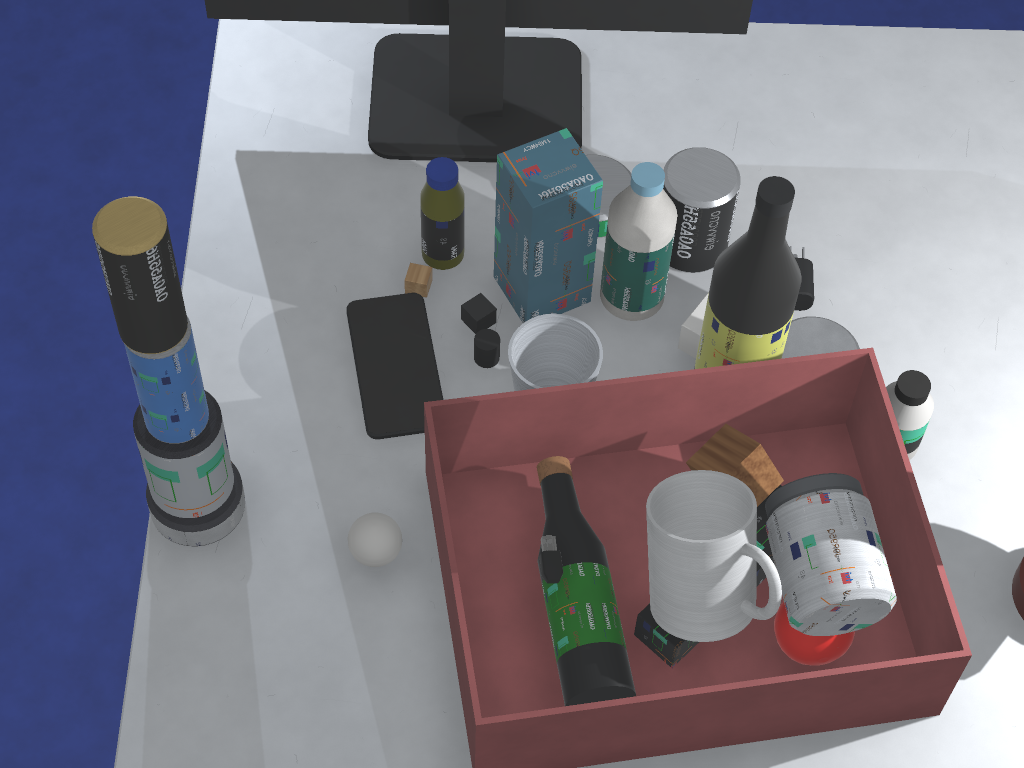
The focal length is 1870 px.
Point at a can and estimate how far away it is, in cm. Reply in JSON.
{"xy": [171, 391], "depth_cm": 147.9}
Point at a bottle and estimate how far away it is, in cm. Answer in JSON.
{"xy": [753, 287], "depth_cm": 157.5}
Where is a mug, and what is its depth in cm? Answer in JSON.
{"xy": [706, 571], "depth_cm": 149.2}
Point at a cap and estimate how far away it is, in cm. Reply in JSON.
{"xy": [486, 348], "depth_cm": 174.7}
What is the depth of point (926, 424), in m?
1.681
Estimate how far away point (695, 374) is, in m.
1.629
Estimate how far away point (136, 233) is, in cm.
133.0
